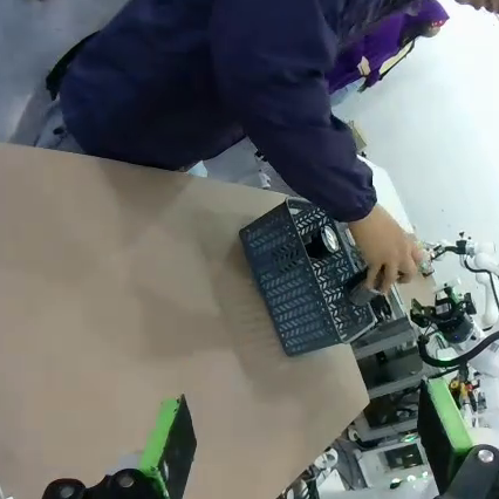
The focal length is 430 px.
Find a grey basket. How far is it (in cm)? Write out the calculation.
Location: (314, 315)
Opposite edges: (281, 205), (338, 342)
Size in pixels = √((338 − 281)² + (342 − 205)²) = 148 px
True size ≈ 27.3 cm
Distance from the camera = focal length × true size ÷ size in pixels = 430 × 27.3 ÷ 148 = 79.3 cm
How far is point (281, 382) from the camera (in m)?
0.773
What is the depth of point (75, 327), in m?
0.460
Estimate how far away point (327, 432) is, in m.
0.833
